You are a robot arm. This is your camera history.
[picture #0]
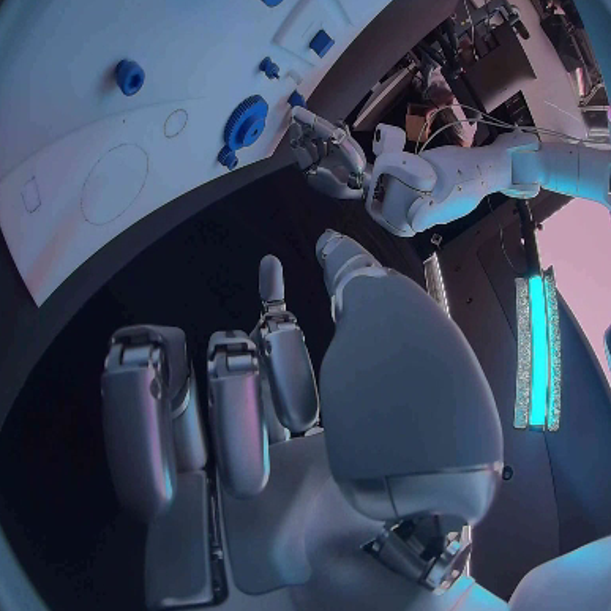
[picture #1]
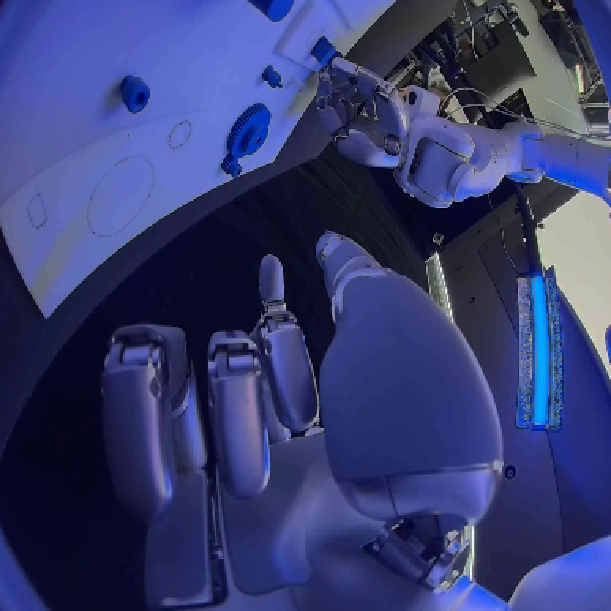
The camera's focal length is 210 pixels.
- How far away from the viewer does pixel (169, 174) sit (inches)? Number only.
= 6.5
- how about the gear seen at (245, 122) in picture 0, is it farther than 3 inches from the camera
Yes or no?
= Yes
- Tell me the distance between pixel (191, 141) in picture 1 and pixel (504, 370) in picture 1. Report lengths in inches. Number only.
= 71.9
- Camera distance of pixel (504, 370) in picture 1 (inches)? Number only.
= 42.0
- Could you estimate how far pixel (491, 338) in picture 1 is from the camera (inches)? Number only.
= 49.3
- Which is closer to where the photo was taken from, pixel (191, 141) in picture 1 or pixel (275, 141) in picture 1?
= pixel (191, 141) in picture 1
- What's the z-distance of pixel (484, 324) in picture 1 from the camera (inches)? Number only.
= 53.6
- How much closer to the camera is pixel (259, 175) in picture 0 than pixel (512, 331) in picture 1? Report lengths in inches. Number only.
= 27.0
